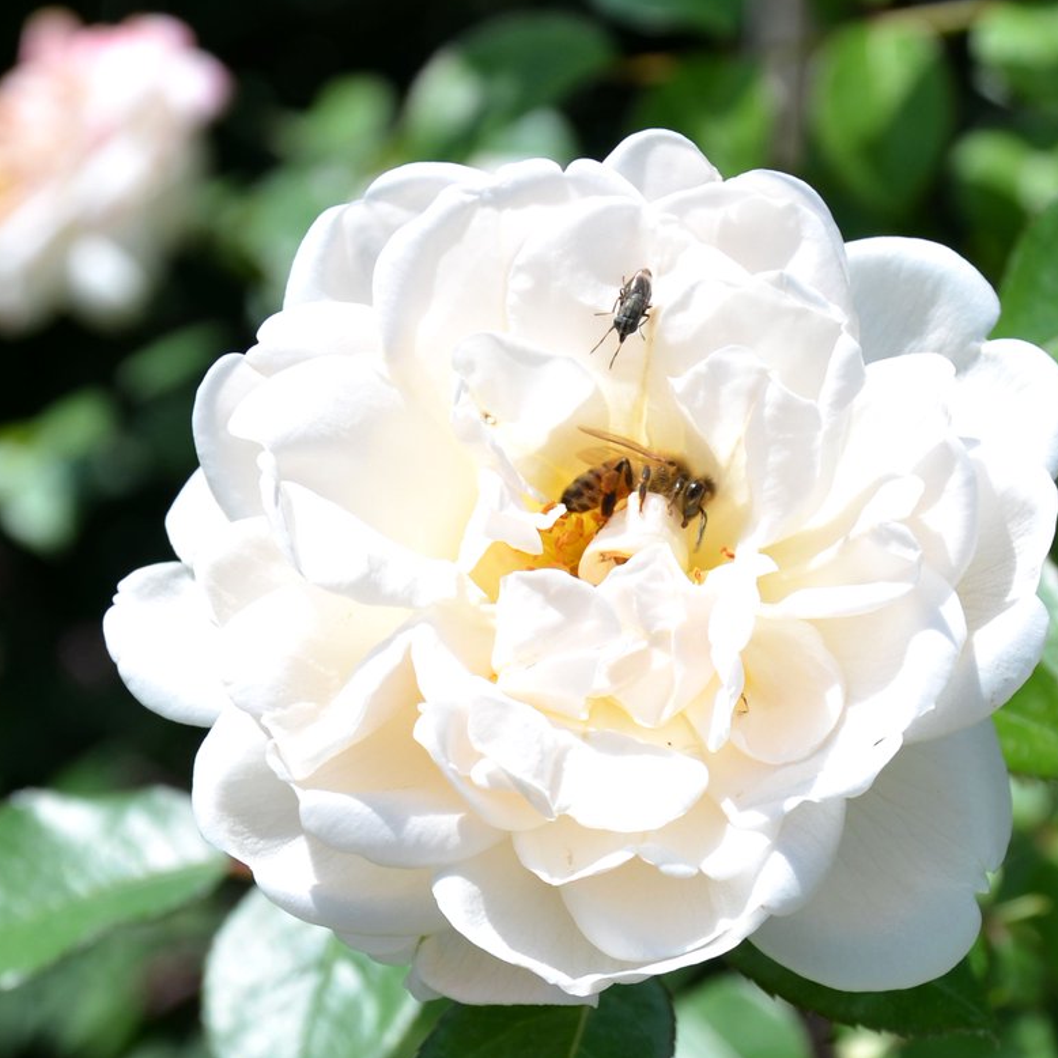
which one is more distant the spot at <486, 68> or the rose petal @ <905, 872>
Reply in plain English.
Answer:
Looks like the spot at <486, 68>.
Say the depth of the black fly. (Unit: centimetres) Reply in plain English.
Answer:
Somewhere near 19.1 cm.
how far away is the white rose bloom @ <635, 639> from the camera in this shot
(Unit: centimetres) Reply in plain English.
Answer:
Close to 18.9 cm.
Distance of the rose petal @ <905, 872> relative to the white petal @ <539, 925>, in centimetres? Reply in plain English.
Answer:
About 2.7 cm, straight-line.
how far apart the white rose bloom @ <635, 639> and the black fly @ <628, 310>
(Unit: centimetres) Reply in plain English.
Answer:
Roughly 2.5 cm.
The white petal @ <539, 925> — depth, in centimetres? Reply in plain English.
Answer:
Looks like 18.2 cm.
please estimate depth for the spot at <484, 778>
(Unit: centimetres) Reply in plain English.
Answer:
18.0 cm.
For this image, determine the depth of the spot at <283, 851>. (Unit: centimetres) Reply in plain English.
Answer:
Estimated at 18.6 cm.
